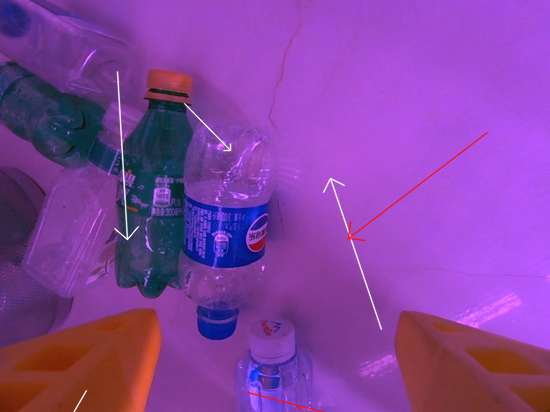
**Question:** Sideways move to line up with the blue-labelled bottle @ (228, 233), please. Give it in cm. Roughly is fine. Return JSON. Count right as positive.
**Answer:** {"right_cm": -3}

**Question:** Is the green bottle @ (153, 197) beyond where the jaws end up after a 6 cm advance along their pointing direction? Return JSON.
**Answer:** {"value": true}

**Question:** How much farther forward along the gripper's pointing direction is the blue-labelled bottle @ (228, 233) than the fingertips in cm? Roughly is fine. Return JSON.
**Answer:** {"value_cm": 11}

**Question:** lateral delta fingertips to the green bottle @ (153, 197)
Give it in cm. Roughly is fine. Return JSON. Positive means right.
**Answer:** {"right_cm": -8}

